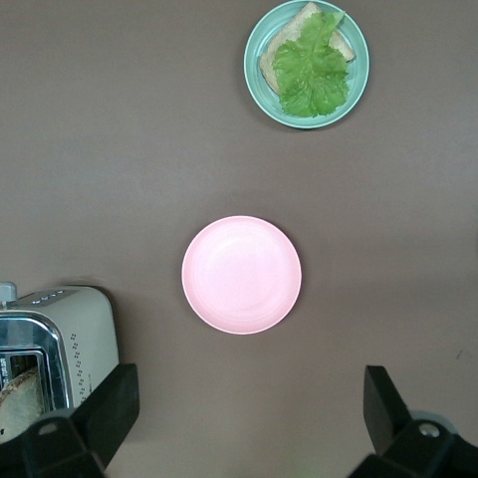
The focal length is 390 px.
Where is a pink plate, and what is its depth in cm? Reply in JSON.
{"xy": [242, 266], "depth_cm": 66.3}
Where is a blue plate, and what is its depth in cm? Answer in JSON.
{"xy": [277, 17], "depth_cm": 61.3}
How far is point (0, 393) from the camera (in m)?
0.470
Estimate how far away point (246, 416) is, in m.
0.696
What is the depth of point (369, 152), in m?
0.651
